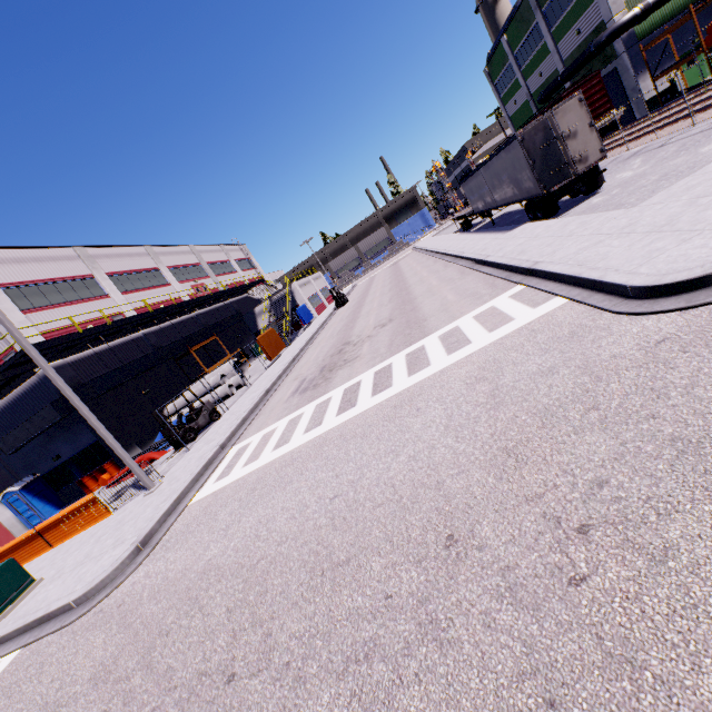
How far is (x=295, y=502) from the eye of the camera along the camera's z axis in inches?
251

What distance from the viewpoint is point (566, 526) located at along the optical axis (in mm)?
3145

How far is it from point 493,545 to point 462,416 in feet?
8.09

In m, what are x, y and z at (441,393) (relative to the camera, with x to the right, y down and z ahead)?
(1.63, 0.71, 6.83)

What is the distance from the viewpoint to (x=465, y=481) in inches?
172

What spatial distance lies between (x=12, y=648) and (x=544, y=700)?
436 inches

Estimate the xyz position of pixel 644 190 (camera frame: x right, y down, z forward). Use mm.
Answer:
(9465, -5416, 11672)

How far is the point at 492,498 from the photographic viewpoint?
153 inches

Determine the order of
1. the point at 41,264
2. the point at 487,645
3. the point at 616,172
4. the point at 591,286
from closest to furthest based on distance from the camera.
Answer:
the point at 487,645
the point at 591,286
the point at 616,172
the point at 41,264

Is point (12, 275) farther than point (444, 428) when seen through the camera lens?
Yes

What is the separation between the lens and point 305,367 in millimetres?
18047

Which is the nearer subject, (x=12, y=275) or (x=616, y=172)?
(x=616, y=172)

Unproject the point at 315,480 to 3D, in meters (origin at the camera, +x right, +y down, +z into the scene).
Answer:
(-0.76, 2.32, 6.67)

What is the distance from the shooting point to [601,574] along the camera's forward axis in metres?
2.67

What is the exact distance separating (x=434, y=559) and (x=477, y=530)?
53 centimetres

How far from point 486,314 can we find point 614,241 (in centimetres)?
305

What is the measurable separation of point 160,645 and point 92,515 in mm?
10489

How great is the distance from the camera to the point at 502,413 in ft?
16.9

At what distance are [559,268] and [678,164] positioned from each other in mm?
8666

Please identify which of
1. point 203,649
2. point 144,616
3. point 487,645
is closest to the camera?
point 487,645

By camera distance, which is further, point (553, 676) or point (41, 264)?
point (41, 264)

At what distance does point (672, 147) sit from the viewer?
558 inches

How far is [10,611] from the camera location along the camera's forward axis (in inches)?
371
